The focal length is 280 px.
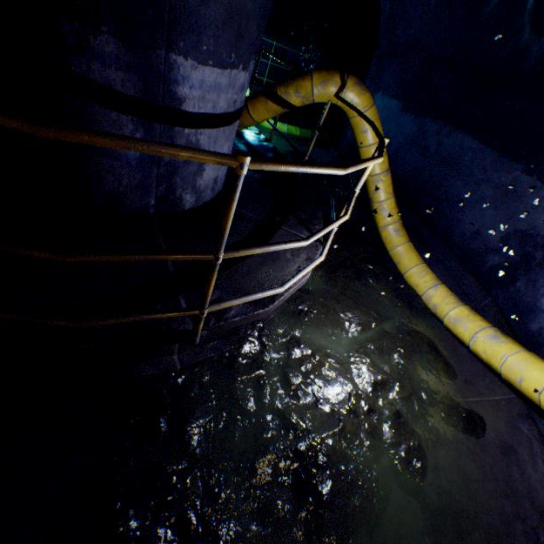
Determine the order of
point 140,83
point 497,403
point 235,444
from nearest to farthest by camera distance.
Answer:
point 140,83, point 235,444, point 497,403

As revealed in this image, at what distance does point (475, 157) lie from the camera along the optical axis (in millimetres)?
5018

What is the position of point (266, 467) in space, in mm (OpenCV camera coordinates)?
(-40, 1532, 2175)

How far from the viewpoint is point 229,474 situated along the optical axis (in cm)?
215

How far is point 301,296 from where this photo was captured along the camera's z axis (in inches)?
140

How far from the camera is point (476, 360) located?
147 inches

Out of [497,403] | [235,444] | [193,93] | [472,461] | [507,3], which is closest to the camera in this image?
[193,93]

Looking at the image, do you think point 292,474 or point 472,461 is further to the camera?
point 472,461

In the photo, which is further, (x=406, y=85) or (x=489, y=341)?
(x=406, y=85)

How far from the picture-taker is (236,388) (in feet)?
8.50

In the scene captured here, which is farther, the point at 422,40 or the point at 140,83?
the point at 422,40

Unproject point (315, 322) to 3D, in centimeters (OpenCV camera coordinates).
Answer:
(53, 62, 340)

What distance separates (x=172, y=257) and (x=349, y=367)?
7.96 ft

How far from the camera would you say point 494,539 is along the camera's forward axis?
7.67ft

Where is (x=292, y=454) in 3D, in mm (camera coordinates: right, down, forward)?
(170, 1483, 2254)

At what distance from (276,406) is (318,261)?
1.40 metres

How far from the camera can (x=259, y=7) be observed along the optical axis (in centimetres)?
214

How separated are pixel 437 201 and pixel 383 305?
2973mm

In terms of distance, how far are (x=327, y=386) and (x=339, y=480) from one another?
0.73 m

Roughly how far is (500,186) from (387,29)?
4.60 m

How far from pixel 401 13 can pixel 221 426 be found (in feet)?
27.3

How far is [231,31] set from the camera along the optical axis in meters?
2.03

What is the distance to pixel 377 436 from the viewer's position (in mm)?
2645
